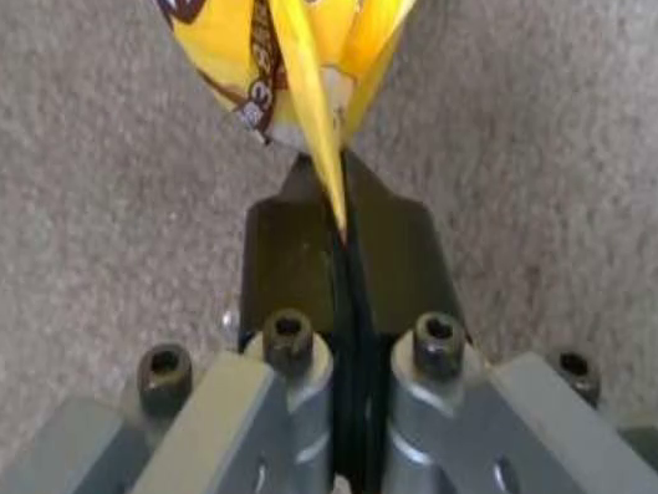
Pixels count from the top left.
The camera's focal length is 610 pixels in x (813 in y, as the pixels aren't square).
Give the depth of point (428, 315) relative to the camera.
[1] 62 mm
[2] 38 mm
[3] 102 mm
3
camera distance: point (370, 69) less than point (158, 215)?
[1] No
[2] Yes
2
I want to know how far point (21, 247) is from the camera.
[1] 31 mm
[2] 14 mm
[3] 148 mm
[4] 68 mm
3
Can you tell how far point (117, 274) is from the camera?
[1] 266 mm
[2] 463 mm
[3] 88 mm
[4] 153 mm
4
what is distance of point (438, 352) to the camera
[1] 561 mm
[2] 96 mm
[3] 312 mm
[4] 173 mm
2
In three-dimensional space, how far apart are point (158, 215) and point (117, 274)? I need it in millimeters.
15 mm
